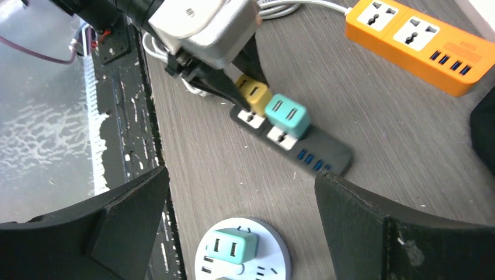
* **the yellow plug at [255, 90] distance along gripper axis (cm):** 14
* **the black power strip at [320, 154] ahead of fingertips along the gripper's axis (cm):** 10
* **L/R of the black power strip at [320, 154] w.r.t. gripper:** right
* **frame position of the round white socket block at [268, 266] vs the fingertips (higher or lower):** lower
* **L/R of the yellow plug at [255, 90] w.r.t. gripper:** right
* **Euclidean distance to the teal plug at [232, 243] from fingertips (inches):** 5
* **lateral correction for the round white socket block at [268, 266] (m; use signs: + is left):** -0.03
